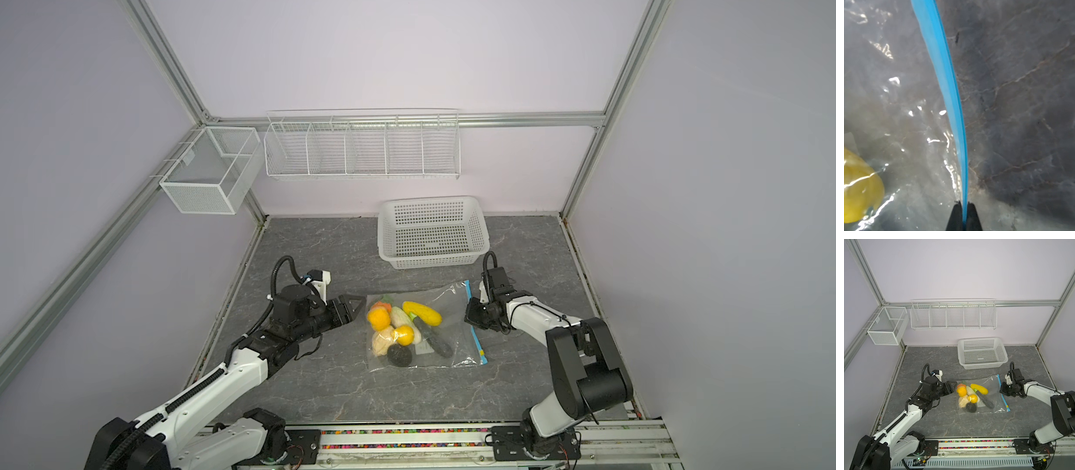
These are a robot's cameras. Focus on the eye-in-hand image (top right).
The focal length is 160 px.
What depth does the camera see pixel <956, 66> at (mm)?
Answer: about 99 millimetres
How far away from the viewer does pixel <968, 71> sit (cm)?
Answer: about 9.6 centimetres
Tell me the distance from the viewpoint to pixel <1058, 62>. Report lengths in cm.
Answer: about 7.6 centimetres
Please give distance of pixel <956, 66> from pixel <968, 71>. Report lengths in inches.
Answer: about 0.3 inches
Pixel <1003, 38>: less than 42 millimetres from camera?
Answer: no
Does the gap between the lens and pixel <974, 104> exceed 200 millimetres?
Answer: no
